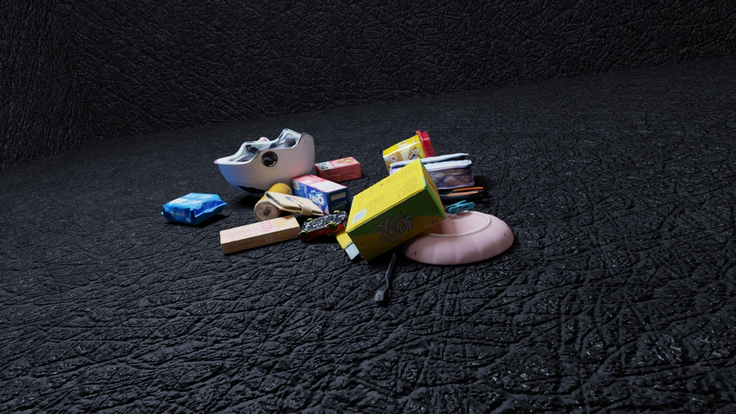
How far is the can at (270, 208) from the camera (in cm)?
122.1
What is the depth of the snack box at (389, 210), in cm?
95.6
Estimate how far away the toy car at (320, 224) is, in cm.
102.6
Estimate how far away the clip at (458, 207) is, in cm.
94.2
